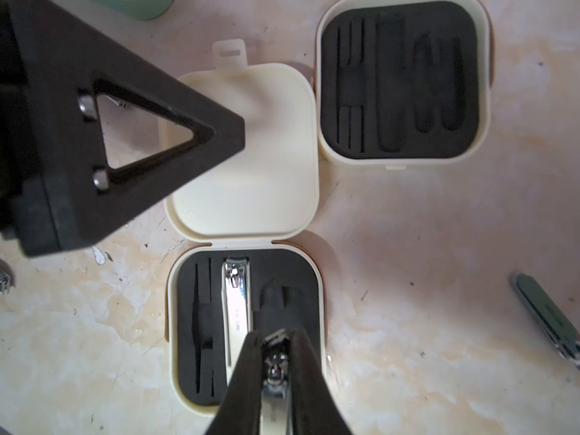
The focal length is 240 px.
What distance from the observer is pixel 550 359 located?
0.569ft

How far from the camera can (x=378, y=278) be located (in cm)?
17.9

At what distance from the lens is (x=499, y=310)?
6.92 inches

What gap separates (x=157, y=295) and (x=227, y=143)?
0.429ft

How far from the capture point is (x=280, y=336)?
3.65 inches

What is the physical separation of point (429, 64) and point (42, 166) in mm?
216

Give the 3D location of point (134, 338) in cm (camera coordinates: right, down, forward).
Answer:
(-12.2, 8.8, 18.2)

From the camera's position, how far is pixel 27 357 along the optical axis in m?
0.184

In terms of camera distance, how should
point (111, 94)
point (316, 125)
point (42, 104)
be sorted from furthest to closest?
point (316, 125) → point (111, 94) → point (42, 104)

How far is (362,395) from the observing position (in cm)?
17.6

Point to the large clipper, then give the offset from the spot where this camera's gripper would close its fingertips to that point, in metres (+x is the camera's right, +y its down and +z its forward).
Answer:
(236, 298), offset (-0.030, 0.002, 0.070)

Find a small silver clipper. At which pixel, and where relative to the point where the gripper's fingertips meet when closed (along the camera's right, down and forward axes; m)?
(276,371), offset (0.002, 0.002, -0.007)

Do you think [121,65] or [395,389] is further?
[395,389]

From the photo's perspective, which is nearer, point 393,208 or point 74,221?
point 74,221

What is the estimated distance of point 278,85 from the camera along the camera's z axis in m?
0.176

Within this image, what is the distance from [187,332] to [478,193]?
0.731 feet

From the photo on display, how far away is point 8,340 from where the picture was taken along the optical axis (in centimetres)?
18.5

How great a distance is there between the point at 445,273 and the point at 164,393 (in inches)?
8.70

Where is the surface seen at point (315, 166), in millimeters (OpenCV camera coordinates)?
(17, -33, 170)
